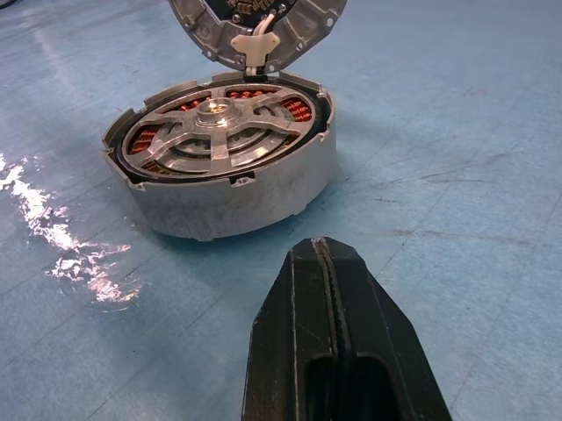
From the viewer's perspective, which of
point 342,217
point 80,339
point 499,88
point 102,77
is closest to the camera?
point 80,339

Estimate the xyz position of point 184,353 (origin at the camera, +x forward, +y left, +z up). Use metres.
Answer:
(0.108, 0.029, -0.045)

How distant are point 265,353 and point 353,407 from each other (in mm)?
19

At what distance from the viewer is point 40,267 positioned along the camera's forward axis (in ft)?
0.469

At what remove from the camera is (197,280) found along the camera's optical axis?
0.423ft

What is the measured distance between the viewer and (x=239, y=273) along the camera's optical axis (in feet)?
0.421

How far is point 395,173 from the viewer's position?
0.157m

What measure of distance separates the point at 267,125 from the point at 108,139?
0.069 metres

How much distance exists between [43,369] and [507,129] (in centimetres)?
21.7

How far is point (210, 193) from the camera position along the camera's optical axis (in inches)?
4.58

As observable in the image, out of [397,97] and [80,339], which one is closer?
[80,339]

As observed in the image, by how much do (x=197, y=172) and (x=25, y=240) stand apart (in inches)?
3.65

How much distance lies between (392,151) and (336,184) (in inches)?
1.42

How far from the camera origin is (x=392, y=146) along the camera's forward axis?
0.172 metres

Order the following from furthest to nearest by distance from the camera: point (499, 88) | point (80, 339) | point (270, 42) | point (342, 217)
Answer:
point (499, 88) > point (270, 42) > point (342, 217) > point (80, 339)

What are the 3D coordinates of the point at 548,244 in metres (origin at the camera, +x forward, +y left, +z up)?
(0.119, -0.094, -0.012)

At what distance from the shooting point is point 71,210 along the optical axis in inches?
6.63

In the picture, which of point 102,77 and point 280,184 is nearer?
point 280,184

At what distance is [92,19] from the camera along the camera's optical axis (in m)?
0.483

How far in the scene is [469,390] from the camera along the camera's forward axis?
9.1 cm

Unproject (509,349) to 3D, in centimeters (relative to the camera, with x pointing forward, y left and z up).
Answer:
(9.7, -6.6, -3.9)

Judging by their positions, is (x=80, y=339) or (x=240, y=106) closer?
(x=80, y=339)

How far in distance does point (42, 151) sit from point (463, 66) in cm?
27.6
